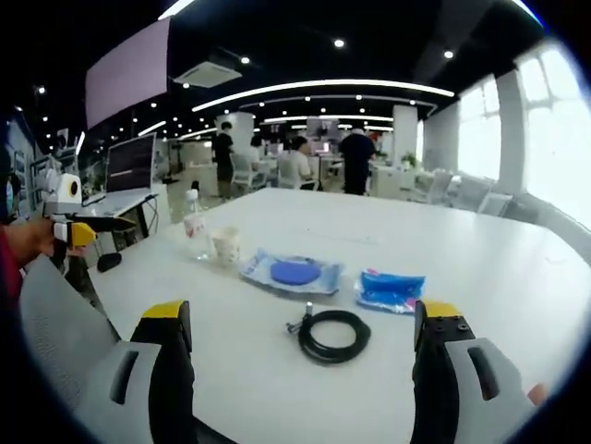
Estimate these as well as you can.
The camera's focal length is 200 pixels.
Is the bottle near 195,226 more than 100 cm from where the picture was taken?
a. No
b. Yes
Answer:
a
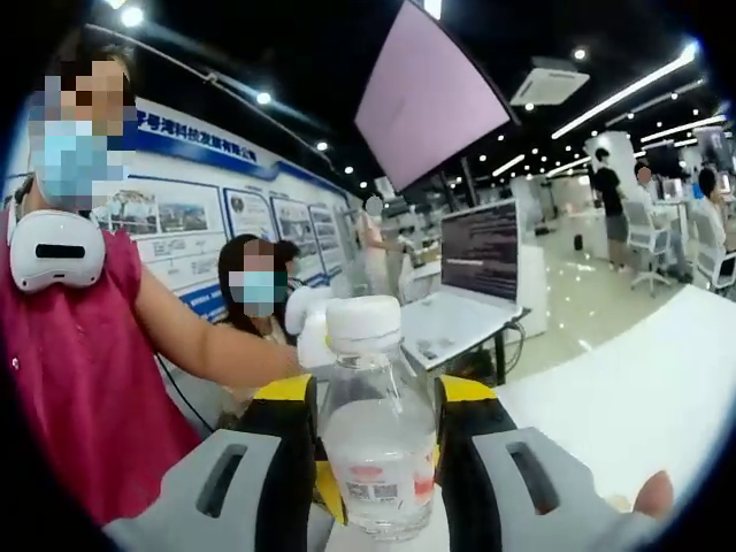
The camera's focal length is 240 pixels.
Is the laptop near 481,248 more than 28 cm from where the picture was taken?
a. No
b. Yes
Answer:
b
